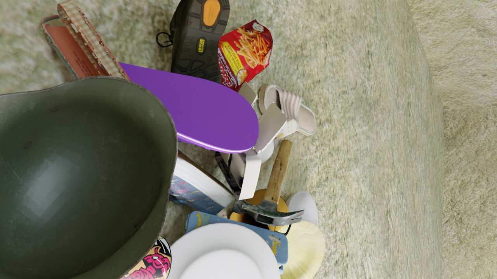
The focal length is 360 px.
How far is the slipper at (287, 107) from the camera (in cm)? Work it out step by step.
Opposite edges: (258, 93), (315, 122)
Actual size parallel to the image plane ≈ 17.4 cm
Size in the image = √((315 − 258)² + (122 − 93)²) = 64 px
Depth = focal length × actual size / size in the image = 360 × 17.4 / 64 = 97.9 cm
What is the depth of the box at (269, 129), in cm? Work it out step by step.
Opposite edges: (276, 104), (235, 197)
Actual size parallel to the image plane ≈ 18.7 cm
Size in the image = √((276 − 235)² + (197 − 104)²) = 102 px
Depth = focal length × actual size / size in the image = 360 × 18.7 / 102 = 66.0 cm
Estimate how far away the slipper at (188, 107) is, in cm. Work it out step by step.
Opposite edges: (127, 75), (256, 113)
Actual size parallel to the image plane ≈ 22.3 cm
Size in the image = √((256 − 127)² + (113 − 75)²) = 134 px
Depth = focal length × actual size / size in the image = 360 × 22.3 / 134 = 59.9 cm
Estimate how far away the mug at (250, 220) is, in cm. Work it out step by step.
Opposite edges: (230, 213), (281, 227)
Actual size parallel to the image plane ≈ 11.2 cm
Size in the image = √((281 − 230)² + (227 − 213)²) = 53 px
Depth = focal length × actual size / size in the image = 360 × 11.2 / 53 = 76.1 cm
